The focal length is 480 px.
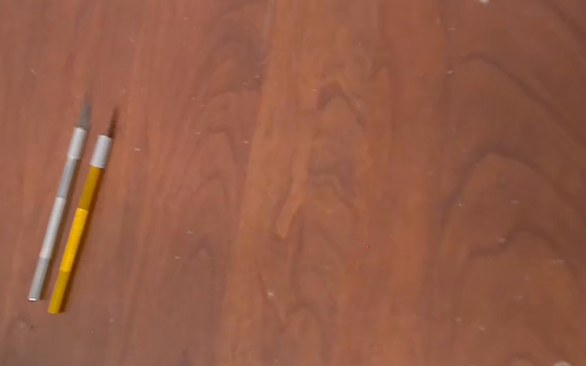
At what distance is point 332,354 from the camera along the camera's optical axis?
228 millimetres

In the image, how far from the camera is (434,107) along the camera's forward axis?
23.3cm

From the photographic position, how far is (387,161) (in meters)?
0.236

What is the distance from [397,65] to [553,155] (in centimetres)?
7.1

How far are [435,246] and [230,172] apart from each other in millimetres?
107

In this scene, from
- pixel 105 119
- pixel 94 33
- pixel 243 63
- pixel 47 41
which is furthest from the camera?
pixel 47 41

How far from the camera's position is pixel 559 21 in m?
0.222

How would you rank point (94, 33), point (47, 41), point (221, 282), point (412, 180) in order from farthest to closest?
point (47, 41), point (94, 33), point (221, 282), point (412, 180)

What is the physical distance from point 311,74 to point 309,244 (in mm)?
82

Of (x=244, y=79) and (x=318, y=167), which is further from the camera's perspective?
(x=244, y=79)

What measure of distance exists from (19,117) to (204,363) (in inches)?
9.43

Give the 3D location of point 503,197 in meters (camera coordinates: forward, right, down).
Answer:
(0.216, 0.080, 0.005)

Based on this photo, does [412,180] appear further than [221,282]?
No

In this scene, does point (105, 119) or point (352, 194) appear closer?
point (352, 194)

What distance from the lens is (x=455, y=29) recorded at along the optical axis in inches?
9.30

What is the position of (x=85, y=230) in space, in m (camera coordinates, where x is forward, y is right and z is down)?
(0.296, -0.137, 0.029)

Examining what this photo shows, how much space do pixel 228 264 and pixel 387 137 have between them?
99mm

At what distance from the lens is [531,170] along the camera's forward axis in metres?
0.215

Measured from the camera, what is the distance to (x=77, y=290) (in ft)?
0.951

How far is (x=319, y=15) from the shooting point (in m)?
0.263

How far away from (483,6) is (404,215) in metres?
0.092

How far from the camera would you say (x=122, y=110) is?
304 mm

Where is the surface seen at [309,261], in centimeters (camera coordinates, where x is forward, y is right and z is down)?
(24.0, 0.6, 3.5)
